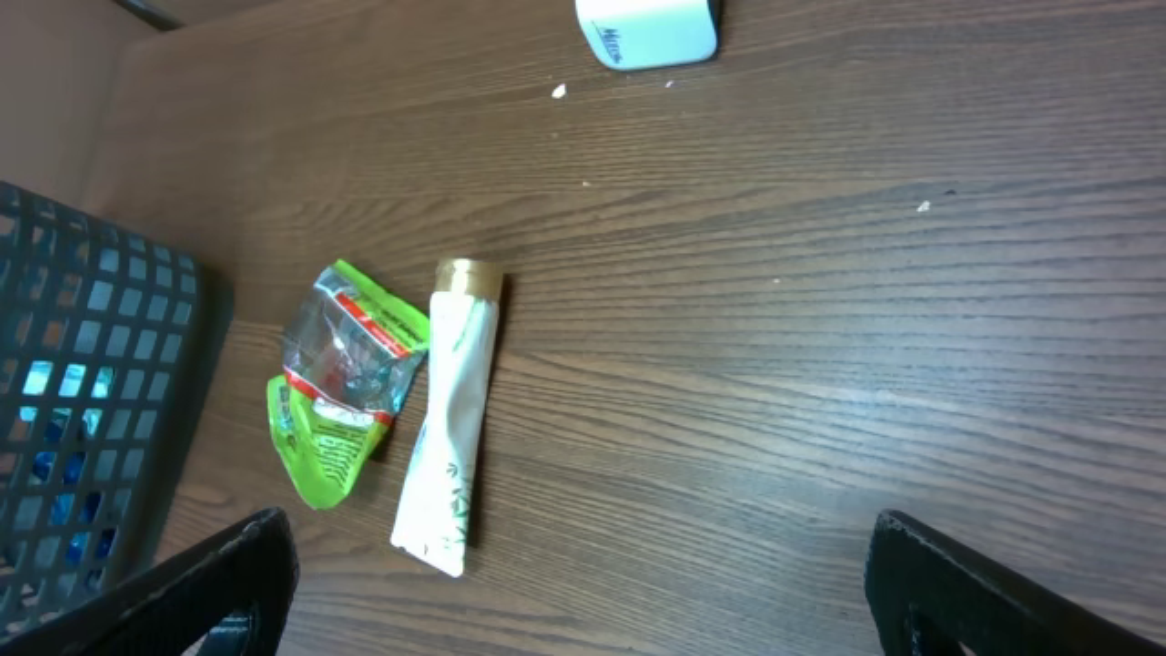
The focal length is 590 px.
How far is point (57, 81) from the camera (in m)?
0.811
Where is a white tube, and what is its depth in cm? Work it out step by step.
Pixel: (430, 527)
Opposite edges: (426, 560), (467, 260)
Apparent span = sqrt((467 - 426)^2 + (560 - 260)^2) = 303 px
True span ≈ 20.8 cm
Depth = focal length * true span / apparent span = 590 * 20.8 / 303 = 40.5 cm
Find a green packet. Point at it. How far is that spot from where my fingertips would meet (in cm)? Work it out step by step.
Where the fingertips would meet: at (576, 542), depth ≈ 9.5 cm
Green packet: at (357, 330), depth ≈ 46.2 cm
Forward = object depth - fingertip depth = 46.2 - 9.5 = 36.7 cm
Right of the fingertips ≈ -17.2 cm
Down from the fingertips ≈ -3.1 cm
Straight-line distance = sqrt(forward^2 + right^2 + down^2) = sqrt(36.7^2 + (-17.2)^2 + (-3.1)^2) = 40.6 cm
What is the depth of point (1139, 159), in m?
0.286
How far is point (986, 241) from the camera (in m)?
0.309
